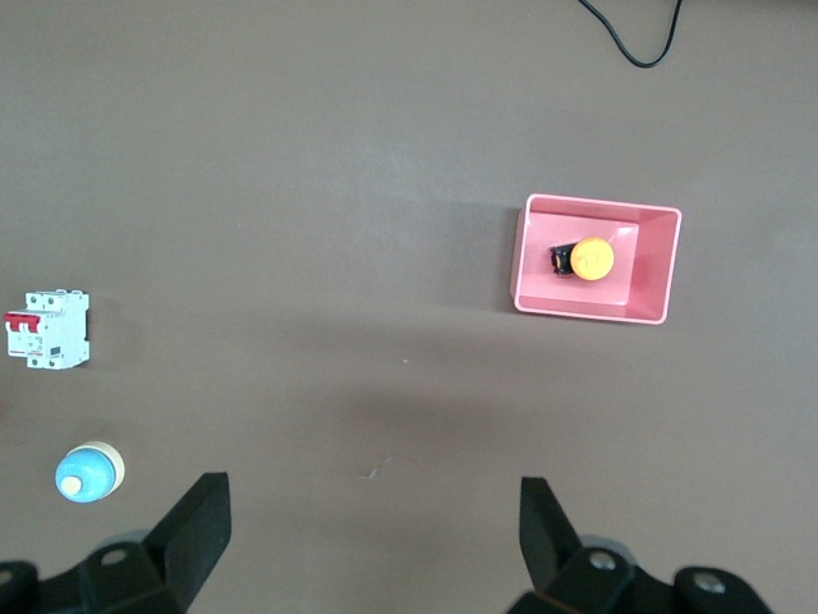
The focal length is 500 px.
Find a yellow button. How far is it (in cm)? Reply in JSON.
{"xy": [592, 255], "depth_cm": 44.6}
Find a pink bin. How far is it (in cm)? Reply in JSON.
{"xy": [640, 233], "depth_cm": 51.8}
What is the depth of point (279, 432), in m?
0.554
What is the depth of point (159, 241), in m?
0.531
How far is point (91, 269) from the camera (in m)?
0.536
